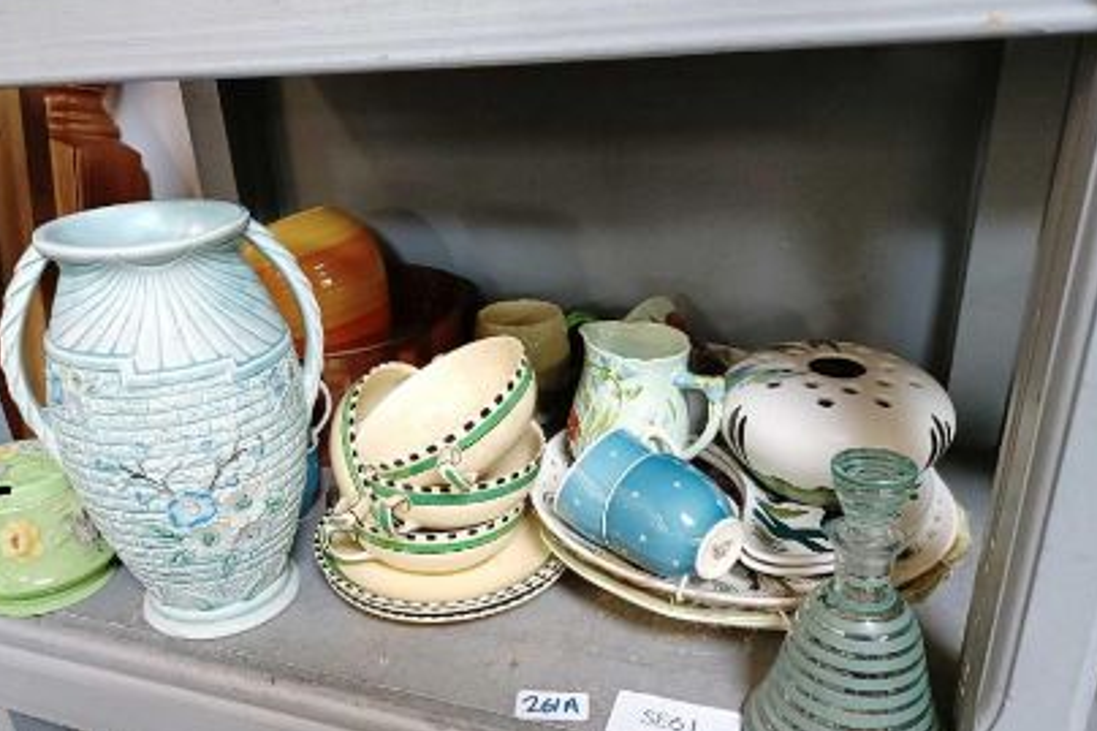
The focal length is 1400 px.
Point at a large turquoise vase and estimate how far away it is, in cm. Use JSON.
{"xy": [175, 403], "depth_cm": 77.2}
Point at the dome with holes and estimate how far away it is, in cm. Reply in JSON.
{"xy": [829, 414], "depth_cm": 82.9}
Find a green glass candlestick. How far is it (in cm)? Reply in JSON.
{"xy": [853, 661], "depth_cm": 72.1}
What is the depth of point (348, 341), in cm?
100.8
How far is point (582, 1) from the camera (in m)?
0.636
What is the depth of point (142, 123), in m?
1.286
